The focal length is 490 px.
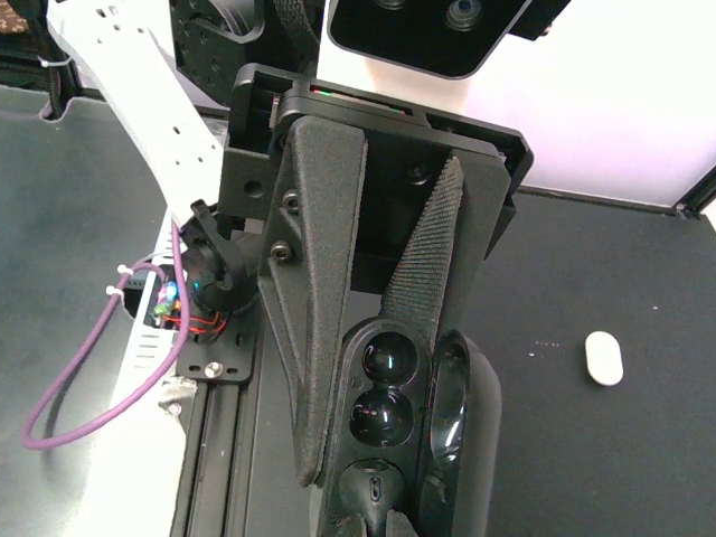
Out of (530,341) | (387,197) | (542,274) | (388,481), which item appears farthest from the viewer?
(542,274)

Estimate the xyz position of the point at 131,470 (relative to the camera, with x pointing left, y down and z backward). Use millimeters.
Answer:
(190, 170, -406)

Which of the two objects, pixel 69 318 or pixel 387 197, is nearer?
pixel 387 197

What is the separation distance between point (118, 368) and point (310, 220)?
1.323ft

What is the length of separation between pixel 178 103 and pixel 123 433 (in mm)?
285

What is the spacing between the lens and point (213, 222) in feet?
1.279

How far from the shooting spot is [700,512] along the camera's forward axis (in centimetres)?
49.2

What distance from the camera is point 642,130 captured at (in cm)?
73.3

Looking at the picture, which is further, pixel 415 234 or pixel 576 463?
pixel 576 463

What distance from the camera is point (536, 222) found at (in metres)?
0.708

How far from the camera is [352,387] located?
12.0cm

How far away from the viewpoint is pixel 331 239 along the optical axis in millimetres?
128

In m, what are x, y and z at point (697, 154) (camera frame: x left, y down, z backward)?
(-0.554, -0.185, -0.777)

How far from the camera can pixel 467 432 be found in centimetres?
11.0

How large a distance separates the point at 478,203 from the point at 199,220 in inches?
11.69

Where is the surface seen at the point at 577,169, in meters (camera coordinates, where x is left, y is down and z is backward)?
(-0.363, -0.163, -0.792)

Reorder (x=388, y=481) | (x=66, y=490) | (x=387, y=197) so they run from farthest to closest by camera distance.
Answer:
1. (x=66, y=490)
2. (x=387, y=197)
3. (x=388, y=481)

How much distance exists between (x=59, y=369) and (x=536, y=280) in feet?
1.810

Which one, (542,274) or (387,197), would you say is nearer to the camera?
(387,197)

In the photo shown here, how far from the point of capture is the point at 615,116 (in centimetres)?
71.0

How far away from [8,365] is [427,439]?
460mm

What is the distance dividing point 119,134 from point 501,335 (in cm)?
54.7

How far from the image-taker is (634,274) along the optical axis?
2.256ft
